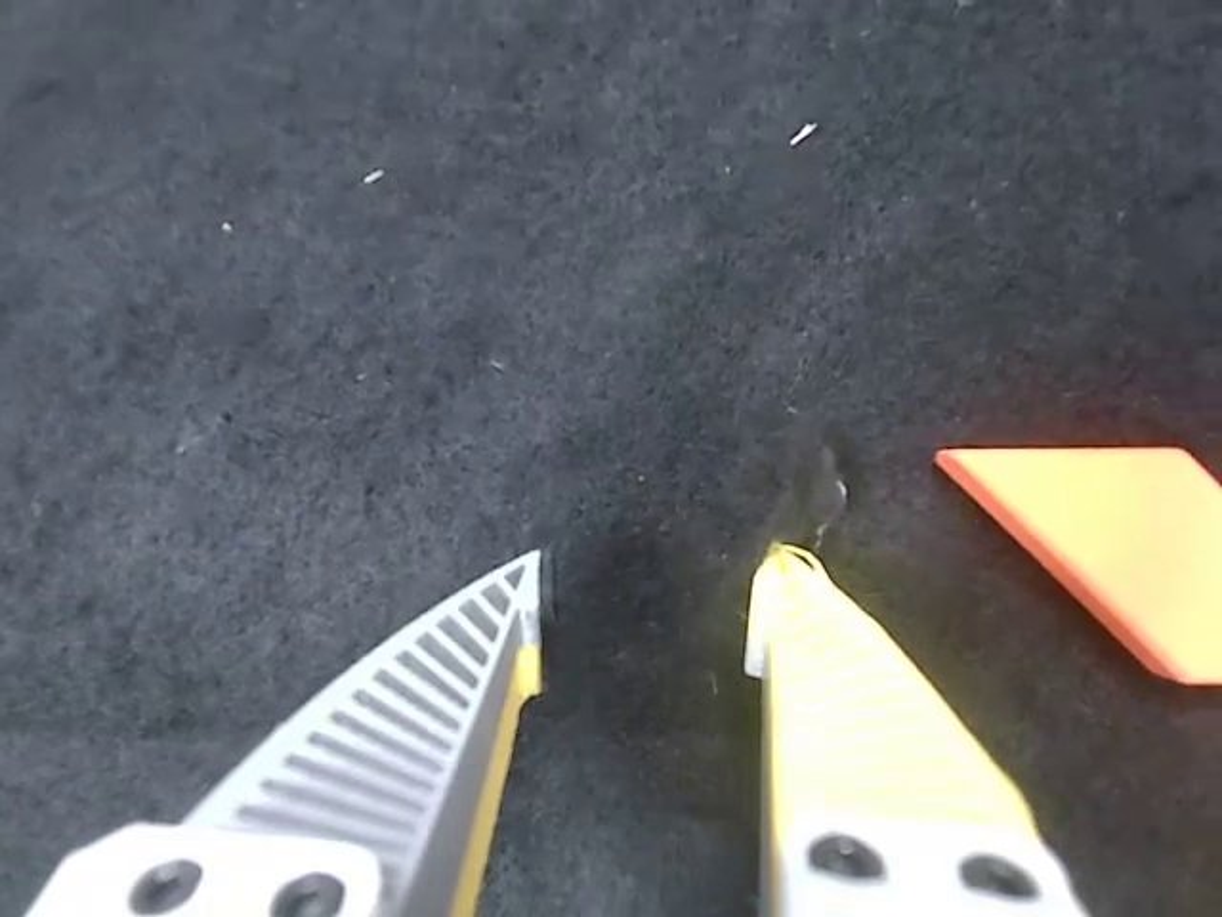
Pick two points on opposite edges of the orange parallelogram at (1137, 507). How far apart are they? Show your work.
Actual size ≈ 2.7 cm
Edges: (1062, 586), (1189, 454)
Size in pixels = √((1189 − 1062)² + (586 − 454)²) = 183 px
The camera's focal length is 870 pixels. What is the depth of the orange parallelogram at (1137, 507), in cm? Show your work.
Distance = focal length × actual size / size in pixels = 870 × 2.7 / 183 = 12.8 cm
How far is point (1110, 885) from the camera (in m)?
0.135
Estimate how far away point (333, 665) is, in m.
0.136
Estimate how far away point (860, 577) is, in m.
0.134
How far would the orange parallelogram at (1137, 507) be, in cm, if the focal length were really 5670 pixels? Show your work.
Distance = focal length × actual size / size in pixels = 5670 × 2.7 / 183 = 83.7 cm
